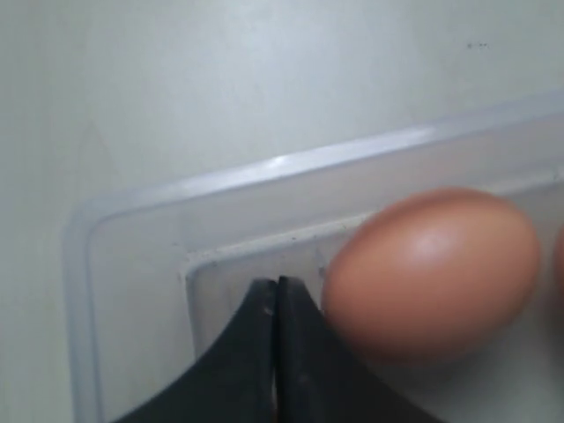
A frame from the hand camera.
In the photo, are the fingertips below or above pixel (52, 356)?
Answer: above
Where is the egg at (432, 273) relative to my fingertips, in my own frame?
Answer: 3.6 cm to the right, then 1.9 cm up, then 1.3 cm back
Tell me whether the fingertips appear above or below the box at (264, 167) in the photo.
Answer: below
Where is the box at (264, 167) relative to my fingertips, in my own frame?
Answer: 0.5 cm to the left, then 2.4 cm up, then 5.2 cm forward
